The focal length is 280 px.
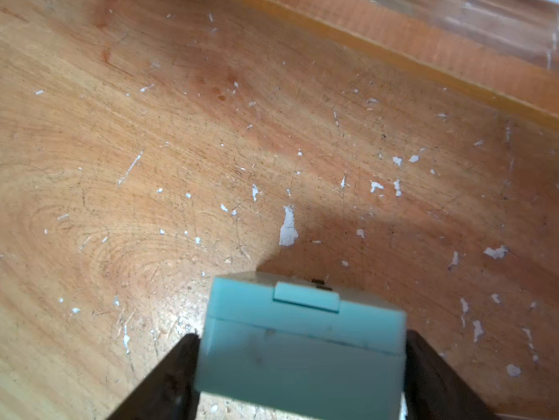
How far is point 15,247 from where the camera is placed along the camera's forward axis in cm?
16.8

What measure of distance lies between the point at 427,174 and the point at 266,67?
10.3 centimetres

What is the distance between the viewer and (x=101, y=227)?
161 mm

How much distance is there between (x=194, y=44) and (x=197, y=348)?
0.486 feet

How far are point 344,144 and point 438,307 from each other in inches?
3.50

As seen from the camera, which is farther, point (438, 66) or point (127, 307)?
point (127, 307)

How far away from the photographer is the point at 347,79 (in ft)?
0.477

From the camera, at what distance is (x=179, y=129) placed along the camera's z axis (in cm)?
15.8

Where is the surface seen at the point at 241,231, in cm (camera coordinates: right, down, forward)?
(-1.9, 1.0, 14.9)

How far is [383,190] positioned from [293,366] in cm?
9.2

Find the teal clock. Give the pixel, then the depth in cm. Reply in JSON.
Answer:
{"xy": [299, 372], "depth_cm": 7.9}

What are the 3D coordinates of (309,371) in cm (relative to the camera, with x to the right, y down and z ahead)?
(0.9, 4.1, 7.9)

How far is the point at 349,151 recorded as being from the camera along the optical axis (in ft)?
0.469

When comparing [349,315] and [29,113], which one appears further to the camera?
[29,113]

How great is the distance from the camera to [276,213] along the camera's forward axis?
0.482 feet

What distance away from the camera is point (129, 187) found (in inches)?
6.31

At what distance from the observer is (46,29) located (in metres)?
0.175

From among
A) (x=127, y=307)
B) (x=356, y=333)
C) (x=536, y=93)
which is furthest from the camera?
(x=127, y=307)
